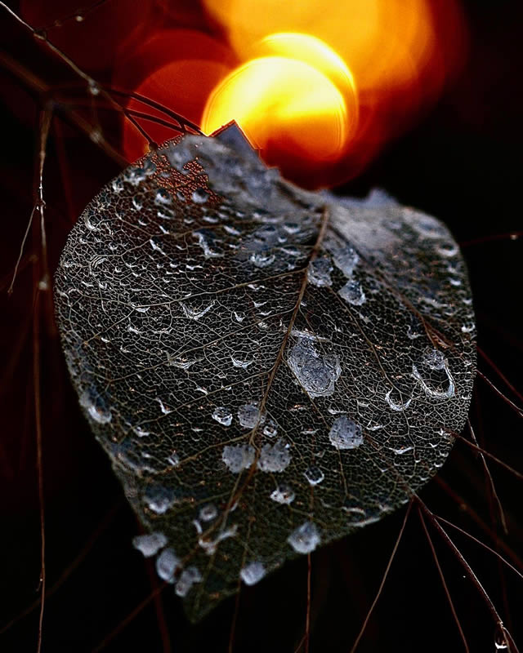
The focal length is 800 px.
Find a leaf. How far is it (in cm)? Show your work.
Pixel: (260, 359)
Endpoints: (170, 143), (337, 535)
Size in pixels = sqrt((337 - 170)^2 + (535 - 143)^2) = 426 px
True size: about 4.9 cm
Depth = focal length * true size / size in pixels = 800 * 4.9 / 426 = 9.2 cm
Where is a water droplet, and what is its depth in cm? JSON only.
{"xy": [314, 368], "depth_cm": 9.4}
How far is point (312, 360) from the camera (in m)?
0.09
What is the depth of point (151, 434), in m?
0.09
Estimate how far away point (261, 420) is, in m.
0.09
